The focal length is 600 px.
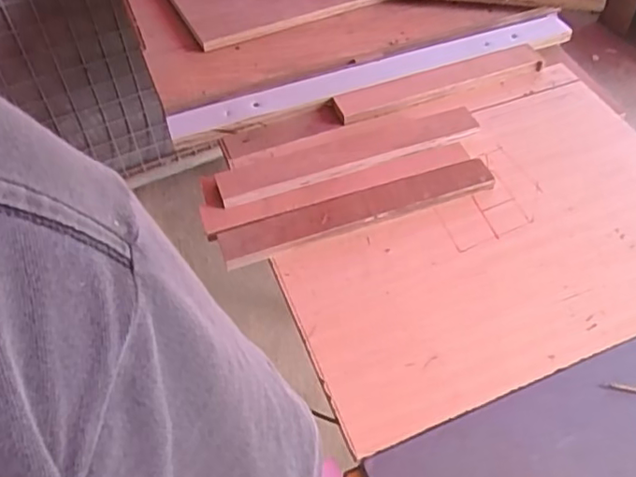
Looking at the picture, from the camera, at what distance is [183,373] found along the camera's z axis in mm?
209

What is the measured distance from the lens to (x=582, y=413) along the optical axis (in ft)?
1.950

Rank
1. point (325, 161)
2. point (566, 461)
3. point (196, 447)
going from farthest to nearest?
1. point (325, 161)
2. point (566, 461)
3. point (196, 447)

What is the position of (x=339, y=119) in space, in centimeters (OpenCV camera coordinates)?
(3.2, -17.0, 84.9)

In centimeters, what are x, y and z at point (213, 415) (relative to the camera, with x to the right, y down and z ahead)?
(-3.8, 6.5, 22.7)

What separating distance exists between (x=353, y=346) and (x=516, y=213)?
0.270m

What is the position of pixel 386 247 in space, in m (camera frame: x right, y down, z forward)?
(0.084, 0.010, 0.722)

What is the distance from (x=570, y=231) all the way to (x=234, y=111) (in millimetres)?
475

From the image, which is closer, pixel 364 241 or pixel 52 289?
pixel 52 289

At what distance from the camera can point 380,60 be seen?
0.893 metres

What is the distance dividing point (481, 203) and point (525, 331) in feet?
0.590

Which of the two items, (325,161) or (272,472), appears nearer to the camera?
(272,472)

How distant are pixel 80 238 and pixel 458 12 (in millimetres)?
940

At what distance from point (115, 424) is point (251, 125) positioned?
0.695 metres

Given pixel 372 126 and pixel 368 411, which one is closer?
pixel 368 411

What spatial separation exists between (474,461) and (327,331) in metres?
0.197

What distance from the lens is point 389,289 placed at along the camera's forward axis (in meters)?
0.692

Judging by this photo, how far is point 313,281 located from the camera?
0.697m

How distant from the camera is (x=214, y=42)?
939 millimetres

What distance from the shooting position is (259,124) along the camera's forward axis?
2.786ft

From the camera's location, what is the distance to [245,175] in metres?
0.761

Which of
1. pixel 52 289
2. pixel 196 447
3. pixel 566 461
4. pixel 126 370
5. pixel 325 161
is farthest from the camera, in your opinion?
pixel 325 161

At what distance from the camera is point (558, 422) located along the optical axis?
0.591 m
